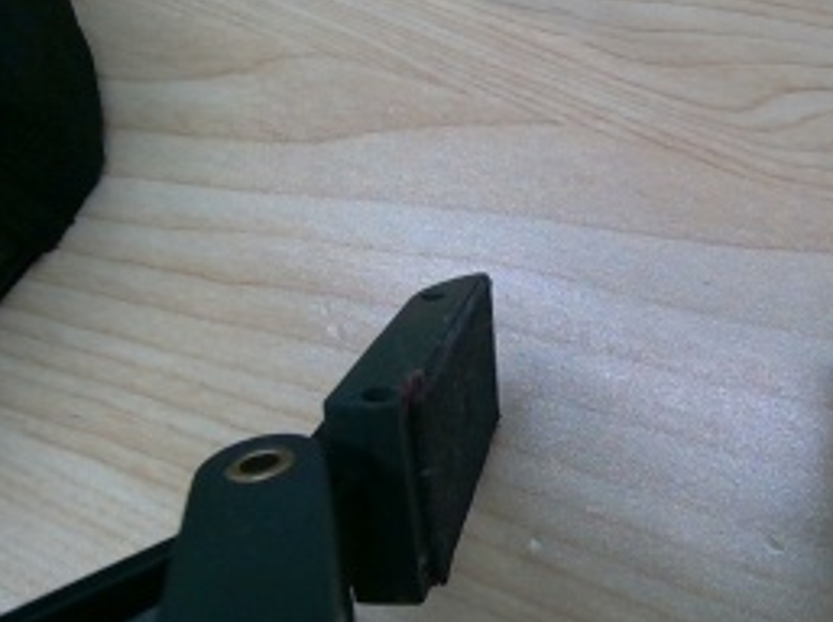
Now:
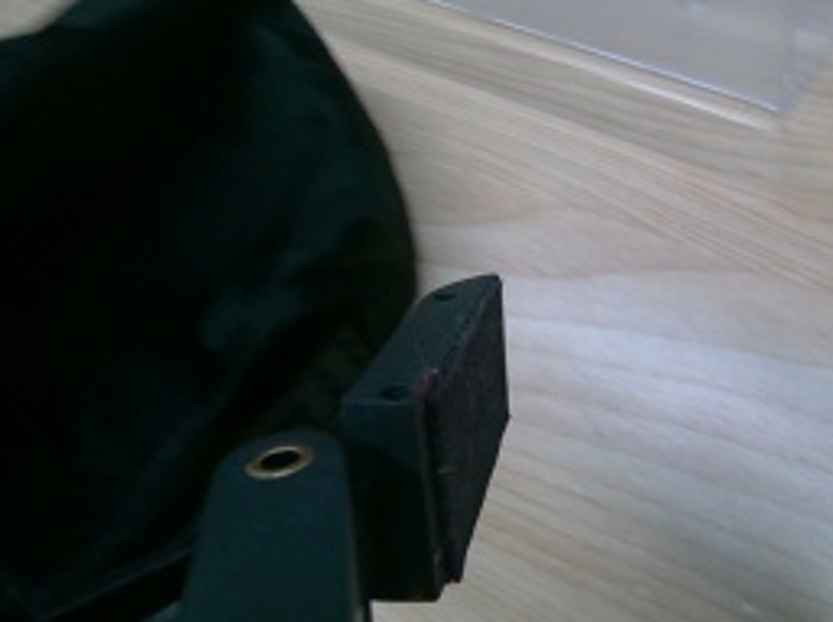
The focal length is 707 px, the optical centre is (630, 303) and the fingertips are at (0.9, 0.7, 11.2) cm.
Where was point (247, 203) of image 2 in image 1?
out of view
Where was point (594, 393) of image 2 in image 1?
[336, 281]
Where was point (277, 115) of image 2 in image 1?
out of view
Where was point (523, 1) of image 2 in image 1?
out of view
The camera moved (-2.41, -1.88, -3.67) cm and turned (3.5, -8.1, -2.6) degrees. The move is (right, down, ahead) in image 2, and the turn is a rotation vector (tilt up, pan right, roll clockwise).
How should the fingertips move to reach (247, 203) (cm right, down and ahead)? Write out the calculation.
In image 1: out of view, so can't triangulate
Estimated depth: about 19.5 cm
Right of the camera = (x - centre x) * depth / focal length = (247 - 630) * 19.5 / 707 = -10.6 cm
Down from the camera = (y - centre y) * depth / focal length = (203 - 303) * 19.5 / 707 = -2.8 cm
Offset = (right, down, depth) - fingertips = (-10.6, -2.8, 19.5) - (0.9, 0.7, 11.2) = (-11.5, -3.5, 8.3) cm
Between the fingers? no
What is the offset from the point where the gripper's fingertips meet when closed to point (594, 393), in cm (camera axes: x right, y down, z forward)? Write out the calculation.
In image 1: (336, 281)
Lens distortion: small
Corrected for the turn = (336, 281) rotated by (-3.5, 8.1, 2.6) degrees = (448, 314)
Parallax in x = 448 - 594 = -146 px
Pixels from centre = 448 - 630 = -182 px
Depth = (focal length * move right - pixels from centre * move ahead) / parallax = (707 * (-2.41) - (-182) * (-3.67)) / (-146) = (-1703.87 - 667.94) / (-146) = -2371.81 / (-146) = 16.2 cm
Right of the camera = (x - centre x) * depth / focal length = (594 - 630) * 16.2 / 707 = -0.8 cm
Down from the camera = (y - centre y) * depth / focal length = (393 - 303) * 16.2 / 707 = 2.1 cm
Offset = (right, down, depth) - fingertips = (-0.8, 2.1, 16.2) - (0.9, 0.7, 11.2) = (-1.7, 1.4, 5.0) cm
Between the fingers? no
